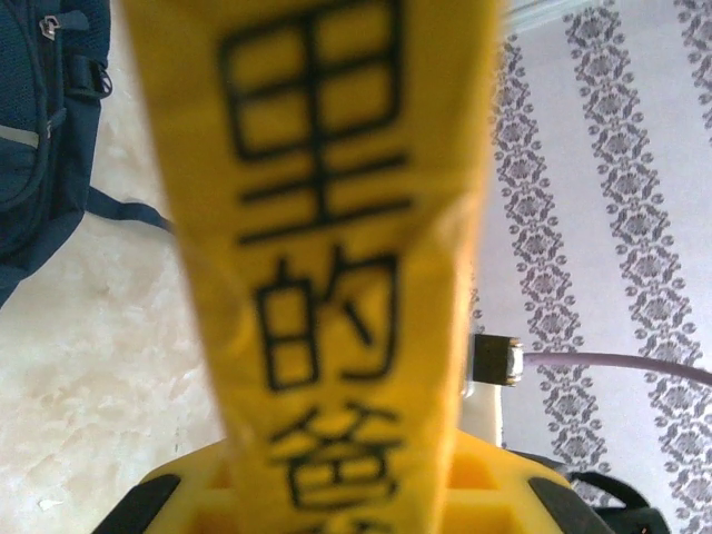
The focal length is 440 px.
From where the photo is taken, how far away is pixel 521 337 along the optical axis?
0.65 metres

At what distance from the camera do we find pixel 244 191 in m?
0.05

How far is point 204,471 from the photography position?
66mm

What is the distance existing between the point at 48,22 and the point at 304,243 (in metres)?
0.36

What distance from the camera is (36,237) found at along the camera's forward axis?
0.25 metres

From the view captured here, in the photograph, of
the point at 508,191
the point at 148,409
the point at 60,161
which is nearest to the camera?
the point at 60,161

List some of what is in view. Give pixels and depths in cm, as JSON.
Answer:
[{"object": "cover", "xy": [334, 223], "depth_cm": 4.9}, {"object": "dark backpack strap", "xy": [122, 211], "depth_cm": 38.7}]

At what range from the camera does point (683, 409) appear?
51.3 centimetres

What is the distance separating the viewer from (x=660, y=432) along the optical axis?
526mm

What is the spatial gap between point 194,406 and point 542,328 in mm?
481

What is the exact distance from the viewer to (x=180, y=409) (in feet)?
1.33

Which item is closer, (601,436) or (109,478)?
(109,478)

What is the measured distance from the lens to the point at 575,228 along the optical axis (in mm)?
620

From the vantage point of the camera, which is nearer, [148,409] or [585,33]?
[148,409]

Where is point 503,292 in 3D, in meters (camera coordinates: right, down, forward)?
(0.234, 0.032, 0.660)

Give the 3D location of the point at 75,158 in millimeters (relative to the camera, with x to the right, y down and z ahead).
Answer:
(-187, -77, 295)

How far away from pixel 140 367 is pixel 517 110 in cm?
62.0

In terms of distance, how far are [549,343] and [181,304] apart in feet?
1.63
